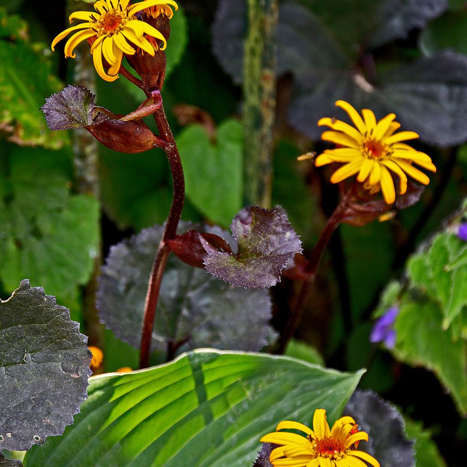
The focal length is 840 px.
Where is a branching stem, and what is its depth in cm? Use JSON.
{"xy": [166, 235], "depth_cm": 44.2}
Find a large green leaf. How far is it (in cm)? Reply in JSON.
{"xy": [213, 170], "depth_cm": 75.8}
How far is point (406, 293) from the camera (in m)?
0.663
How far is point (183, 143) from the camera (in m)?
0.746
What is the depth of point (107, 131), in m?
0.400
